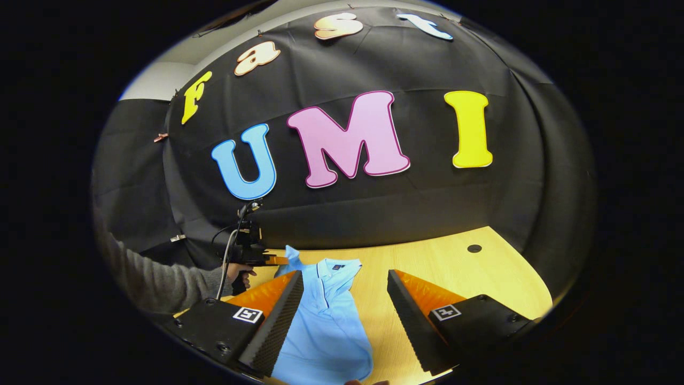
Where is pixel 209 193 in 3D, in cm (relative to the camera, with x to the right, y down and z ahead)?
(-65.5, -1.8, 65.5)

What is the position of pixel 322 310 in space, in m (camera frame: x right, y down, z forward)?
(-0.053, 0.337, 0.355)

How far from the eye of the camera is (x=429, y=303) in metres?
0.08

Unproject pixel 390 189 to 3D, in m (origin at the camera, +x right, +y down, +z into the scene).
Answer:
(0.153, -0.027, 0.531)

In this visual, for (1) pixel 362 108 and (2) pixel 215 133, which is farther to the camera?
(2) pixel 215 133

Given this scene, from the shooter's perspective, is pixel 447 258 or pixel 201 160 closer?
pixel 447 258

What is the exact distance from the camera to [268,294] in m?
0.10

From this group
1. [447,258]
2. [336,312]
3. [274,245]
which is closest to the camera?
[336,312]

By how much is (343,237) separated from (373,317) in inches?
15.00

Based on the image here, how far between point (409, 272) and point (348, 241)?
28.6 centimetres

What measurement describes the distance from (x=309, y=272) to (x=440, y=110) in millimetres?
760

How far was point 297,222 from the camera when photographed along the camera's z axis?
0.66 m

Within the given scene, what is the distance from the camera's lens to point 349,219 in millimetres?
607

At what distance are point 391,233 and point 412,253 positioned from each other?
11.9 cm

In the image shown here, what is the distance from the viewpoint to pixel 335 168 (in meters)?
0.53

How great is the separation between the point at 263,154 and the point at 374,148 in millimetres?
381

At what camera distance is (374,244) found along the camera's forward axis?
2.087 feet

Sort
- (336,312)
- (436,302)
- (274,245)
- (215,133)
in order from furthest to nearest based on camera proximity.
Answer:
(274,245)
(215,133)
(336,312)
(436,302)

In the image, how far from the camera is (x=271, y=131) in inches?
20.19

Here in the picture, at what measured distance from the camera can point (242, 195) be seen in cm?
62.3

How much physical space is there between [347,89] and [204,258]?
1.08 m

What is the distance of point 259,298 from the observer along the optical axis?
0.09 metres

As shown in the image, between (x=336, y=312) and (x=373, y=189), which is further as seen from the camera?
(x=373, y=189)
